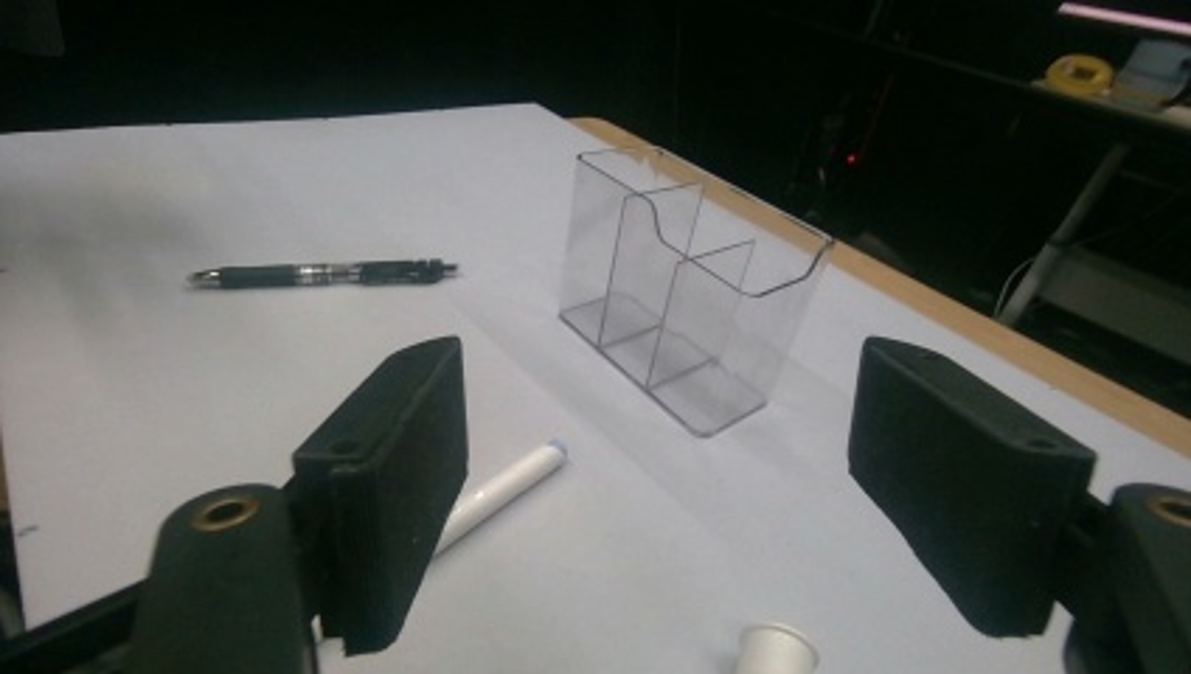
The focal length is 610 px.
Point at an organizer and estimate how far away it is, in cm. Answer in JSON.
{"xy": [698, 265], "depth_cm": 27.5}
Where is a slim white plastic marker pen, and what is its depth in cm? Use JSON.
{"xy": [478, 504], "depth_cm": 24.2}
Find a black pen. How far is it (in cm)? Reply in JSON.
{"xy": [411, 273], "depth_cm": 38.0}
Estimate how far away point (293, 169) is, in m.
0.486
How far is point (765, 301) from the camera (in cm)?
26.9
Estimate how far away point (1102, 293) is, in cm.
141.6
